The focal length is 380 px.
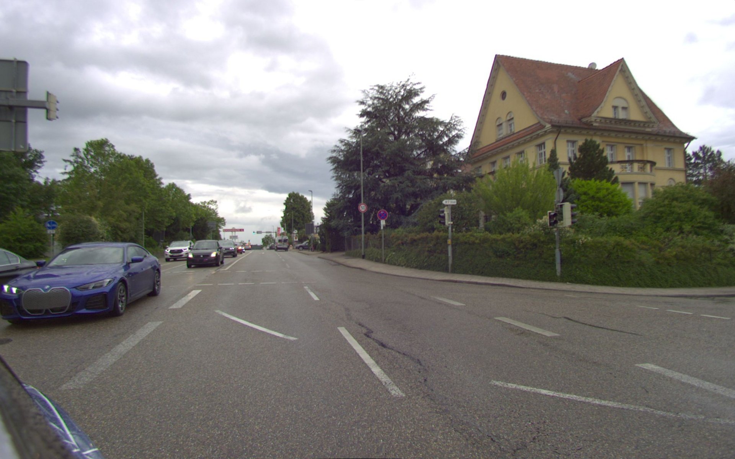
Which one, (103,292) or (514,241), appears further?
(514,241)

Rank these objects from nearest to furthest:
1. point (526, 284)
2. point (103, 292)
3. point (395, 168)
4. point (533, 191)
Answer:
1. point (103, 292)
2. point (526, 284)
3. point (533, 191)
4. point (395, 168)

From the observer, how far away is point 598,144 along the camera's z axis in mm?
24798

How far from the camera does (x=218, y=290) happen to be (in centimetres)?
1088

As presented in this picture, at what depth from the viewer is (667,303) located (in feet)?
30.8

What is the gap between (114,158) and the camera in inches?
1491

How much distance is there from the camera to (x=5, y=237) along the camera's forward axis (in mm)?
36615

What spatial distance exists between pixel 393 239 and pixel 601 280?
12889 mm

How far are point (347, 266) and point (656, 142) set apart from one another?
27853 millimetres

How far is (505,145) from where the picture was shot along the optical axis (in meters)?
32.2

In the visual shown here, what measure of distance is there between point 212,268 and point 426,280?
459 inches

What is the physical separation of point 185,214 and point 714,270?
65.7m

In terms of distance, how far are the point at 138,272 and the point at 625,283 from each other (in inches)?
628

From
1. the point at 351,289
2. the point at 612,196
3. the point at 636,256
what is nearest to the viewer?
the point at 351,289

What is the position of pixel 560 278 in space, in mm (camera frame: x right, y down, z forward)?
(7630, 1891, 14695)

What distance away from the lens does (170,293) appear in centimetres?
1052

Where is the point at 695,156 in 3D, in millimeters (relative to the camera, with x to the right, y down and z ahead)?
(47503, -9960, 54334)

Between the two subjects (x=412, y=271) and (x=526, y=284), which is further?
(x=412, y=271)

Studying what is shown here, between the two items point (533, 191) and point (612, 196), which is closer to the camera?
point (533, 191)

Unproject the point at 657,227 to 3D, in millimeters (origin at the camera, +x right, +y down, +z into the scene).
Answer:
(14883, -54, 19190)

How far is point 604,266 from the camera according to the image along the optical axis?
47.9 feet

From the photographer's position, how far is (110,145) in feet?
121

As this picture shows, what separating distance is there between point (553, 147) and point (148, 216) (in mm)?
43650
